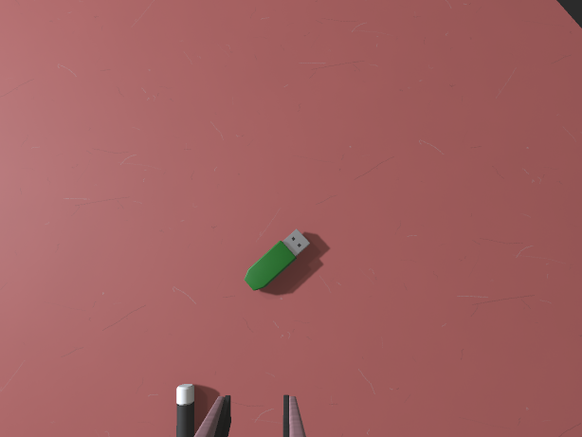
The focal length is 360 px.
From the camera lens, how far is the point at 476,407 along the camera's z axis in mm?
202

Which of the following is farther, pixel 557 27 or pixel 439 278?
pixel 557 27

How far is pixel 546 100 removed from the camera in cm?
23.2

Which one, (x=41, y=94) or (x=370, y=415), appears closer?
(x=370, y=415)

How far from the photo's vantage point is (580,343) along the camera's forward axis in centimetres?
20.5

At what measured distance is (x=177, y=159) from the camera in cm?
24.0

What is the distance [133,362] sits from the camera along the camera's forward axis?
21.8cm

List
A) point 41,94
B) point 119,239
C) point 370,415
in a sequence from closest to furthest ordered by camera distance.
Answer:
1. point 370,415
2. point 119,239
3. point 41,94

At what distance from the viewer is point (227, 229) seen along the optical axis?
0.229m

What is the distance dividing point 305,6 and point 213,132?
11.2 cm

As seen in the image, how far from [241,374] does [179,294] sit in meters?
0.061

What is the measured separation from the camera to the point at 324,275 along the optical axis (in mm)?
220

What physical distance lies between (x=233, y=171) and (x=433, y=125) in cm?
13.3

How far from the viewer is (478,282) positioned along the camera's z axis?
0.704 feet

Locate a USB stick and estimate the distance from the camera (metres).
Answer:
(276, 261), 0.215 metres

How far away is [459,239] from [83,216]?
23.8cm

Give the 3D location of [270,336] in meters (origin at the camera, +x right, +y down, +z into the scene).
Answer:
(-0.012, 0.070, 0.216)

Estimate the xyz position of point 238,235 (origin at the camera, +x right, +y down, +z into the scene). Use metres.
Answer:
(-0.033, 0.011, 0.228)
